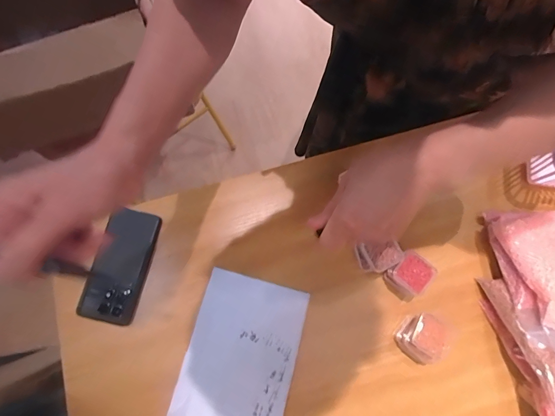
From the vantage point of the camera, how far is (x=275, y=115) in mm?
1397

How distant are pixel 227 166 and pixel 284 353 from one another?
0.95 meters

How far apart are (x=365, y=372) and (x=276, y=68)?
1.24m

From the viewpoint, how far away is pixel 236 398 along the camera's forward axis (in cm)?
43.4

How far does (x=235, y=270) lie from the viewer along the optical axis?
47.6cm

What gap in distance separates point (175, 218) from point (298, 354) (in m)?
0.27

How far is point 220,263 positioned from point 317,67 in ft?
3.92

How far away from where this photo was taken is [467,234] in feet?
1.61

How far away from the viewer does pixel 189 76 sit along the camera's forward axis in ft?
0.99

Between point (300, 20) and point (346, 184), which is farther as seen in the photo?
point (300, 20)

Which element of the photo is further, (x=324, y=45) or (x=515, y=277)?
(x=324, y=45)

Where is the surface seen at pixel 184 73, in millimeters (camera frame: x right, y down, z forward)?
(-85, -122, 295)

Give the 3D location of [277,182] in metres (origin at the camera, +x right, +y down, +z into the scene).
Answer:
(0.000, -0.040, 0.508)

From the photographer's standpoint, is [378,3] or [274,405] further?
[274,405]

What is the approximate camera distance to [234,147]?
1.32m

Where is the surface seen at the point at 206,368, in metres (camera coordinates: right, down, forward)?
(-0.097, 0.219, 0.444)

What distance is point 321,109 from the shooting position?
60.2cm

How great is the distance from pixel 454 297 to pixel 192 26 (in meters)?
0.48

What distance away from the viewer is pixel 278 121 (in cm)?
140.6

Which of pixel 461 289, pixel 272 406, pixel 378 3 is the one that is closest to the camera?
pixel 378 3

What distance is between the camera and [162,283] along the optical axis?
0.47 m

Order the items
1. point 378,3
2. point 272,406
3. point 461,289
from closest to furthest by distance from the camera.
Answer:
point 378,3
point 272,406
point 461,289

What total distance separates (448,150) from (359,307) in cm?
27.5
